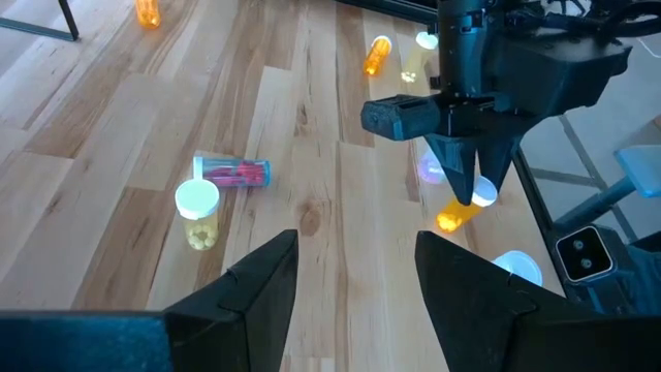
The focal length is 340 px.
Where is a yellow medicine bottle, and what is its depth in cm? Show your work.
Pixel: (198, 194)
Opposite edges: (180, 214), (217, 214)
Size in the image = 217 − 180 = 37 px
Actual size ≈ 2.3 cm
Distance = focal length × actual size ÷ size in the image = 340 × 2.3 ÷ 37 = 21.1 cm
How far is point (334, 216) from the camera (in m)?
0.307
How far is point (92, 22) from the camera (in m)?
0.371
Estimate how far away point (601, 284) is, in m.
0.299
